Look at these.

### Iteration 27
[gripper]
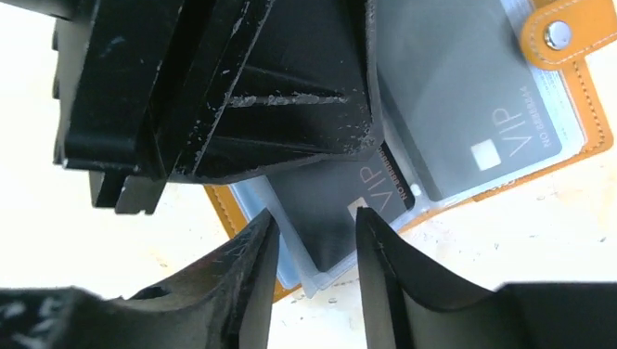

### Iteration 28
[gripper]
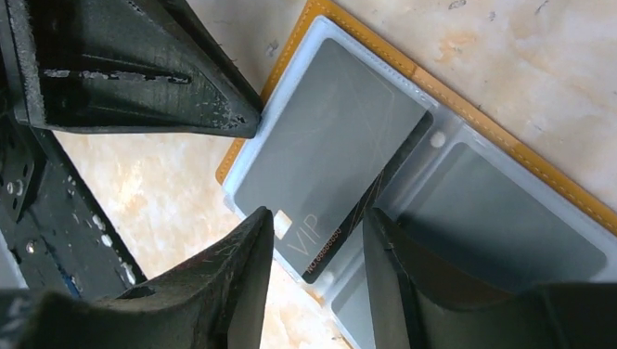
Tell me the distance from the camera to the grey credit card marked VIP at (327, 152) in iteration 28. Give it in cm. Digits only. 16.2
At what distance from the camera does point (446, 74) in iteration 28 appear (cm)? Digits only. 14.0
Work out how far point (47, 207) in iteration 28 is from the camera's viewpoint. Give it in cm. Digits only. 33.0
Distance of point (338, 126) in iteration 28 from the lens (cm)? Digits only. 15.8
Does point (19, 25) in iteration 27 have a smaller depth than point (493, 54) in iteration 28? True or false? false
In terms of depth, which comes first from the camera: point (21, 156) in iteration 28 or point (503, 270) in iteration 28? point (503, 270) in iteration 28
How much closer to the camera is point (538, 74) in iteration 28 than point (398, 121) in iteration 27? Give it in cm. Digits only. 3.6
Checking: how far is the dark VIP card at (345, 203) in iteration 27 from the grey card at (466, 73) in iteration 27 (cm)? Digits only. 6.7
